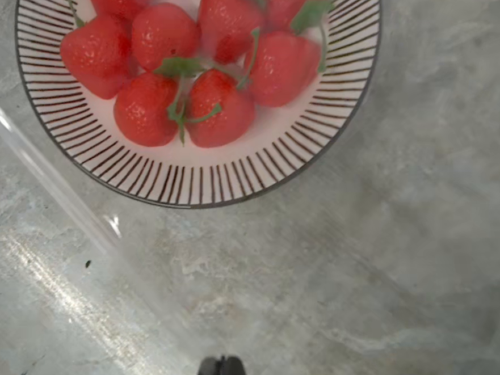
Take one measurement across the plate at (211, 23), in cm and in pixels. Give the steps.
Actual size ~ 20.6 cm
Edge pixels: (16, 23), (381, 23)
Size in the image = 381 - 16 = 365 px
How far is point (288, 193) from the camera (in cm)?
23.7
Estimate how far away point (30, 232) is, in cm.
23.8
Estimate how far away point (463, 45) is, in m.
0.25
